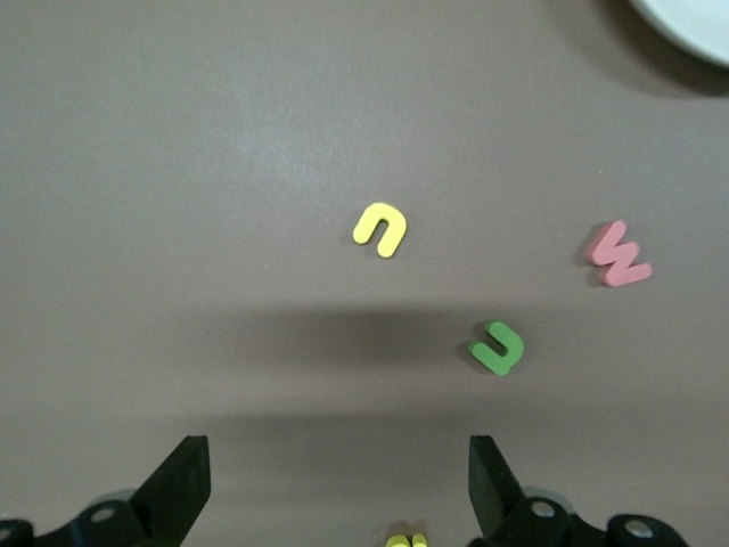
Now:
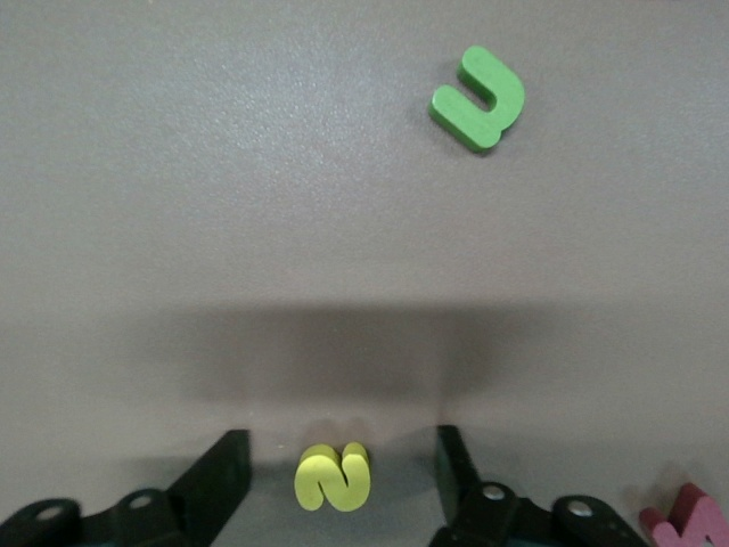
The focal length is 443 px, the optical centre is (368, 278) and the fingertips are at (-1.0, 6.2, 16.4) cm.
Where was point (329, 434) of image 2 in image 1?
[403, 528]
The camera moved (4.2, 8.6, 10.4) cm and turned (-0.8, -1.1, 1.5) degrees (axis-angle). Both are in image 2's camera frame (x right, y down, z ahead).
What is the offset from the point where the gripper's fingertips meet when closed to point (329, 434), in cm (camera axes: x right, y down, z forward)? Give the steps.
Match in image 1: (403, 528)
Lens distortion: small
Corrected for the turn = (403, 528) rotated by (0.8, 1.1, -1.5) degrees = (418, 519)
Disparity in x = 418 - 329 = 89 px
Pixels from centre = 418 - 368 = 50 px
Depth = (focal length * move right - pixels from centre * move ahead) / disparity = (443 * 4.2 - 50 * 10.4) / 89 = (1860.6 - 520) / 89 = 1340.6 / 89 = 15.1 cm
Right of the camera = (x - centre x) * depth / focal length = (329 - 368) * 15.1 / 443 = -1.3 cm
Down from the camera = (y - centre y) * depth / focal length = (434 - 278) * 15.1 / 443 = 5.3 cm
From the fingertips = (right, down, depth) - fingertips = (-1.3, 5.3, 15.1) - (-1.0, 6.2, 16.4) = (-0.3, -0.9, -1.3) cm
Between the fingers? yes
